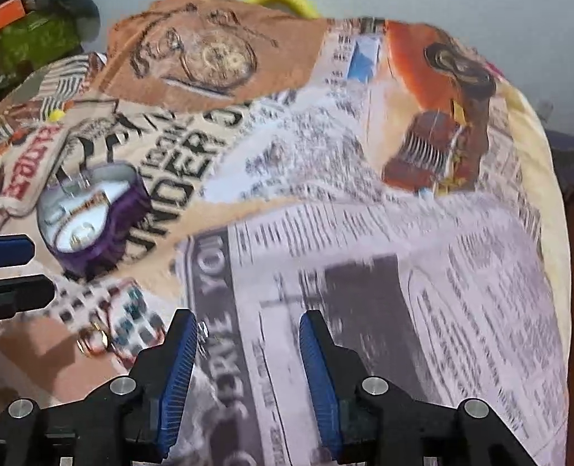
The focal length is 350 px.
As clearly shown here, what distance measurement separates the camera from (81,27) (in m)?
1.308

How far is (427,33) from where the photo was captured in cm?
56.8

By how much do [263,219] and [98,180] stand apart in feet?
0.525

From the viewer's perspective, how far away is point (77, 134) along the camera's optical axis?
1.095ft

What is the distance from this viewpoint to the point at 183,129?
13.14 inches

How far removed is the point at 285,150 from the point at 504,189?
0.920ft

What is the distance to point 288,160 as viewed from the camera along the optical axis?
30.0 centimetres

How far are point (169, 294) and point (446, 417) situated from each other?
0.165 meters

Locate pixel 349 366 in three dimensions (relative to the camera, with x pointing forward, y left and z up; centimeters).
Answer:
(9.0, -1.8, -3.7)

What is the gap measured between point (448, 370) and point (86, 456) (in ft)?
0.677

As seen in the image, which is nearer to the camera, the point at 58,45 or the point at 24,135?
the point at 24,135

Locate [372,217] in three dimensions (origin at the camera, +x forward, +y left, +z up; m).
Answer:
(0.261, -0.066, 0.012)

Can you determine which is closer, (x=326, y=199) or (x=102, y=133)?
(x=326, y=199)

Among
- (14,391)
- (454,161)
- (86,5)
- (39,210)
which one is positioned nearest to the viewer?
(14,391)

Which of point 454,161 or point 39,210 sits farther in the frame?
point 454,161

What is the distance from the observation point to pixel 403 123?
398mm

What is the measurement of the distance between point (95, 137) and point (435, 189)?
36.7 cm

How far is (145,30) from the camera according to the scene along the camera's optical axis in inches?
19.52

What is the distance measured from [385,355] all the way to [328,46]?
0.613 metres

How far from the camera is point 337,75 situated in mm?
565

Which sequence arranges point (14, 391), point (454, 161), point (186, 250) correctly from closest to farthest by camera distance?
1. point (14, 391)
2. point (186, 250)
3. point (454, 161)

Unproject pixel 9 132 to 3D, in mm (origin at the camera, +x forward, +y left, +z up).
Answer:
(711, 772, 293)

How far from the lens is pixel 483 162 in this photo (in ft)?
1.333
